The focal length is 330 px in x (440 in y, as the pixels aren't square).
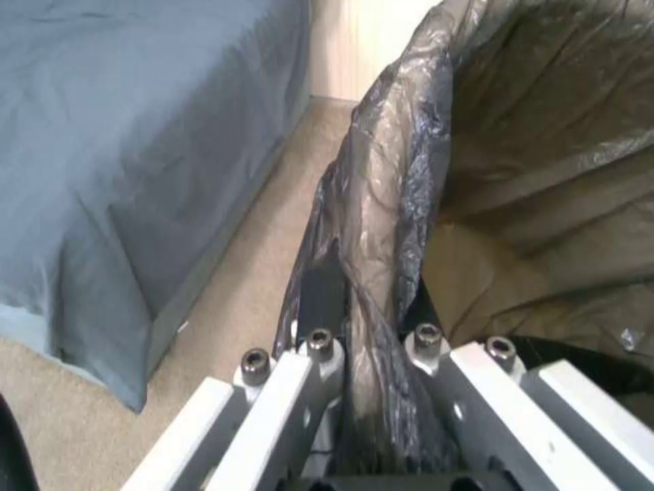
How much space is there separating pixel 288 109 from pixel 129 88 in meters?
0.351

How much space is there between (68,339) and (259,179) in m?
0.416

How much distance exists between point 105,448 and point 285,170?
568 mm

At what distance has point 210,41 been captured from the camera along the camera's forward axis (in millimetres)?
561

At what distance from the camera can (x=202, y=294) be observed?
674 millimetres

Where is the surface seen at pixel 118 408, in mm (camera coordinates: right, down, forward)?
(-347, 197, 564)

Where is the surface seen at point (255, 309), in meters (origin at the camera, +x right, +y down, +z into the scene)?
(-0.134, 0.084, 0.646)

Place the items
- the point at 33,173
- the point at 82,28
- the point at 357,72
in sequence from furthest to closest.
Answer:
1. the point at 357,72
2. the point at 82,28
3. the point at 33,173

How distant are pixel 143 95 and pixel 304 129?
0.534m

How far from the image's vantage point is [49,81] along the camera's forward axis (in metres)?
0.501

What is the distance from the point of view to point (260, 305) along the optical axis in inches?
25.61

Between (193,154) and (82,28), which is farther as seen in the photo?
(82,28)

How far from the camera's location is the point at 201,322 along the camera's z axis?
0.641 meters

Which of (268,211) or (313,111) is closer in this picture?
(268,211)

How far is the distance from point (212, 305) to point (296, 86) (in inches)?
16.86

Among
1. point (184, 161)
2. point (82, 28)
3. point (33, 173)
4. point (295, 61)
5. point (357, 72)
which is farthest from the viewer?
point (357, 72)

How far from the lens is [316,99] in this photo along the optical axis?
103.7cm

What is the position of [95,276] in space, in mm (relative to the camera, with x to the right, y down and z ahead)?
(-261, 21, 380)

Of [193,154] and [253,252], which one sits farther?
[253,252]

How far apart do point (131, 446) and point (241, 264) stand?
0.996ft

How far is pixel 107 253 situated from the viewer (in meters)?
0.389

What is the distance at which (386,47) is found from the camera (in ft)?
2.899

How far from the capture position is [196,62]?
1.719 feet
